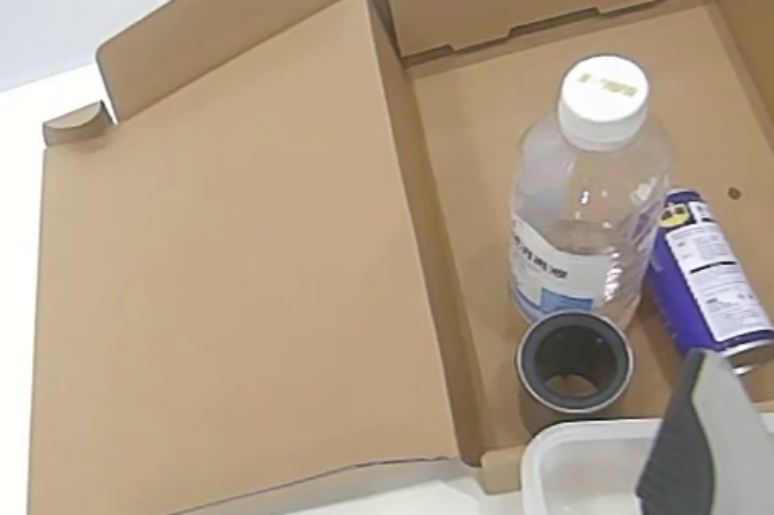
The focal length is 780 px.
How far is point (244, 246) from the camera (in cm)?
46.2
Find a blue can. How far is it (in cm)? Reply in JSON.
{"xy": [706, 299], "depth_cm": 37.1}
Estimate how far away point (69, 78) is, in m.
0.622
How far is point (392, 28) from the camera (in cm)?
51.0
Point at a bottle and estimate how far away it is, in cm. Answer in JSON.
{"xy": [591, 181], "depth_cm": 29.5}
